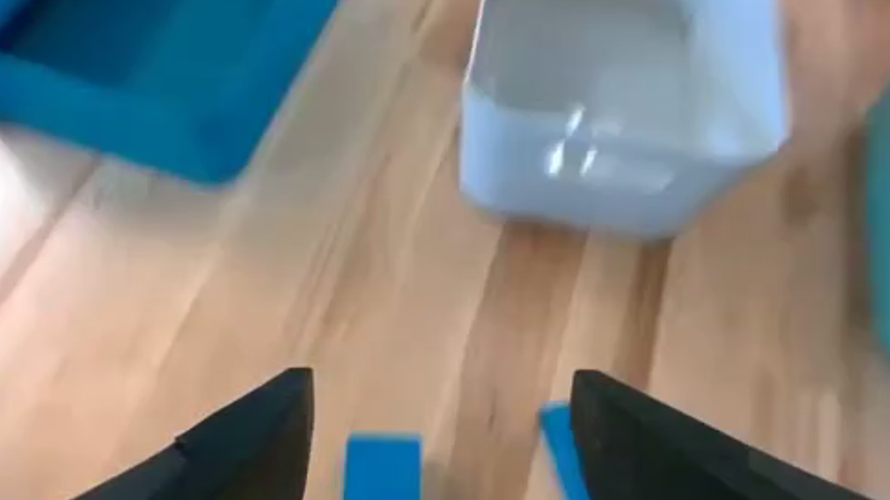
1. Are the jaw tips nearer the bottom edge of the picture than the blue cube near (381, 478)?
No.
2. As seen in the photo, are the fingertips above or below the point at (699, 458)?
In the photo, the fingertips are above the point at (699, 458).
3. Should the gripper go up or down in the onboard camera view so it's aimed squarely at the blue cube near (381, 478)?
The gripper should go down.
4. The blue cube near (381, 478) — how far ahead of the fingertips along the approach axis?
That'd be 10.4 centimeters.
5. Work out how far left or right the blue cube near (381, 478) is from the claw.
Best guess: 1.8 centimeters to the left.
